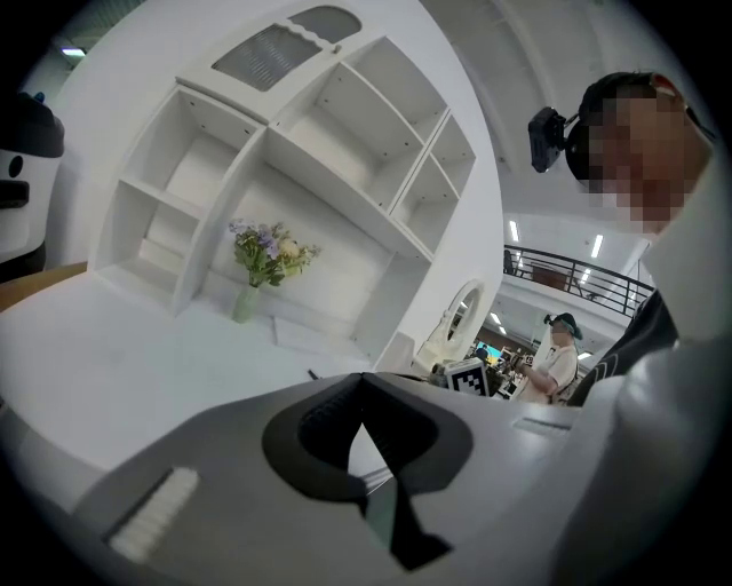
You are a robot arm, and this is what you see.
The point at (408, 141): less than 21 centimetres from camera? Answer: no
Roughly how far is the point at (515, 321) from the point at (367, 349) in the actual scene? Answer in a sentence. Answer: That's roughly 703.6 centimetres.
Camera-to-point at (405, 228) range? Tell me briefly. Answer: Estimated at 55.2 centimetres.
Check whether the distance from the camera to the point at (367, 349) exceeds 200 centimetres. Answer: no
Give the depth of the point at (213, 247) relative to the camera. Tell me briefly. Answer: Roughly 43.4 centimetres.
